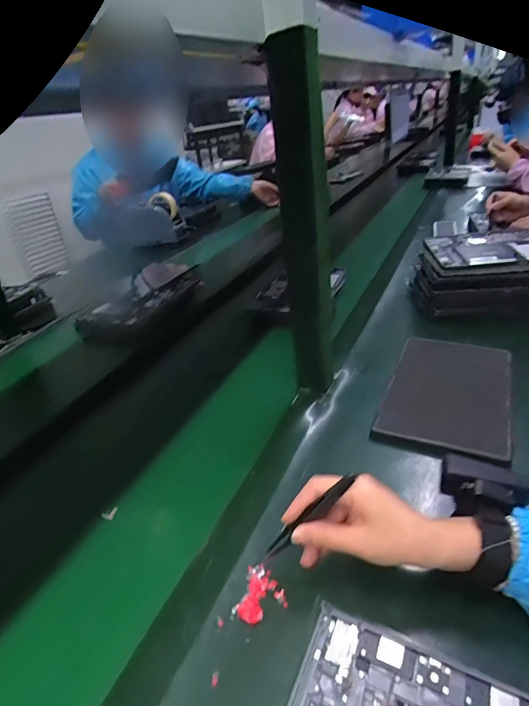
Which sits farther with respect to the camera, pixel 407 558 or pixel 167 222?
pixel 167 222

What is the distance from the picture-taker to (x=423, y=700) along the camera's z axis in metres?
0.280

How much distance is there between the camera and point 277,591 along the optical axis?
1.228 feet

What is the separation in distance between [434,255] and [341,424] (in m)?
0.450

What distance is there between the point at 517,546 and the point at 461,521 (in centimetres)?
4.1

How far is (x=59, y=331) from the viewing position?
958 mm

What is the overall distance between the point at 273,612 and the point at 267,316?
0.552 m

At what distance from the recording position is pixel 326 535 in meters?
0.339

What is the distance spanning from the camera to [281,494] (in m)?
0.458

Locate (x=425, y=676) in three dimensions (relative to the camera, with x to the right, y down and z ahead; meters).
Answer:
(0.109, 0.221, 0.290)

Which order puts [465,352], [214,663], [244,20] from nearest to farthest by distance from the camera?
1. [214,663]
2. [244,20]
3. [465,352]

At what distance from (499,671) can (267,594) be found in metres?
0.184

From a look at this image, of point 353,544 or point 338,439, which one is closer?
point 353,544

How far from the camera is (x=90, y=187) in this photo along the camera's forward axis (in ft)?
5.654

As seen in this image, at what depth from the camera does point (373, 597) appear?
0.371 meters

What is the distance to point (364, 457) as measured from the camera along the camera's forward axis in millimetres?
498

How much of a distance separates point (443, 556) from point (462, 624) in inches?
2.90

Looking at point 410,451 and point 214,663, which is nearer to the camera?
point 214,663

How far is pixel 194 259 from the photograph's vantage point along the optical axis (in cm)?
156.0

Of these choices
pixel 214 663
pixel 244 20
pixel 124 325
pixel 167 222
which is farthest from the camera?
pixel 167 222

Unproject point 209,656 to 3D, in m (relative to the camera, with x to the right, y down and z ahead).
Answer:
(-0.043, 0.238, 0.333)

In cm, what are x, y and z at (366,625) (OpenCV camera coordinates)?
(7.6, 20.3, 31.7)

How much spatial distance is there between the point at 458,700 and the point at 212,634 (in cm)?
18.2
